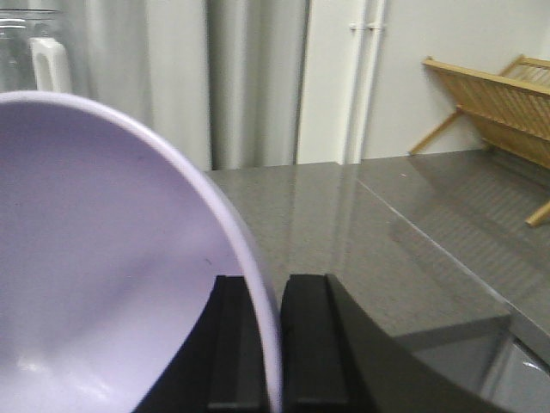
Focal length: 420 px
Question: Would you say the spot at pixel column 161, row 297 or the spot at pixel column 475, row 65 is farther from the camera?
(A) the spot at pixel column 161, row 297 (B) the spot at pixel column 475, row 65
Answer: B

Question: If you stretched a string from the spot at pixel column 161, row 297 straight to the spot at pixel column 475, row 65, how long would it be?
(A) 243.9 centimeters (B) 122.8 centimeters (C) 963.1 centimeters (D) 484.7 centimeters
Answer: B

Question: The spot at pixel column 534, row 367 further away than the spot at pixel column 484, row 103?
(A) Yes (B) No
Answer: B

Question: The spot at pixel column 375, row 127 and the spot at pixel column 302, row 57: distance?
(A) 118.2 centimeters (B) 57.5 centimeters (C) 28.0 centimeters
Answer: C

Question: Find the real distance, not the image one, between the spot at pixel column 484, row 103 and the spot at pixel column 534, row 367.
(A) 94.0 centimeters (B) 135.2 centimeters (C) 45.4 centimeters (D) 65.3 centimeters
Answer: D

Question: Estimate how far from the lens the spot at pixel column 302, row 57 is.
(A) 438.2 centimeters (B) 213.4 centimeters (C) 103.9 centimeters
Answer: C

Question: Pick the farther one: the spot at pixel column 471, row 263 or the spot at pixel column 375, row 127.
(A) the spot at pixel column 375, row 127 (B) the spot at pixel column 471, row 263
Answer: A

